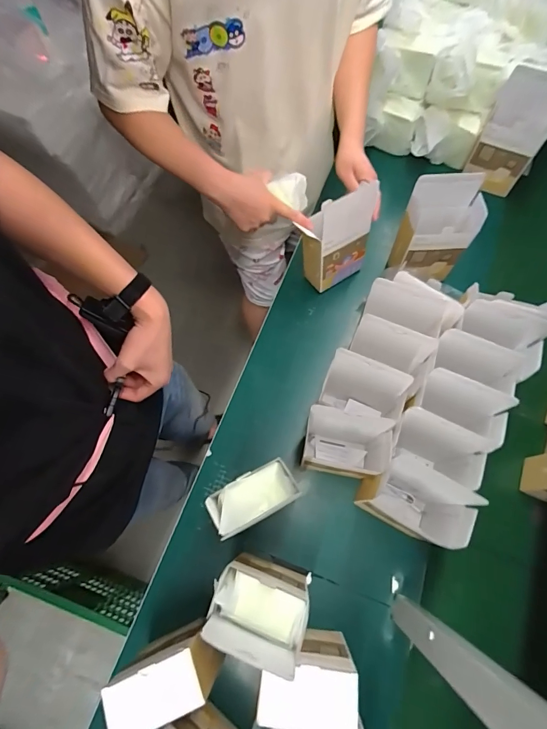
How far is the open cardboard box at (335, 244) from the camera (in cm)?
75.8
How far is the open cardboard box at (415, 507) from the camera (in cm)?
57.7
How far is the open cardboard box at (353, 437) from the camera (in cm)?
61.6
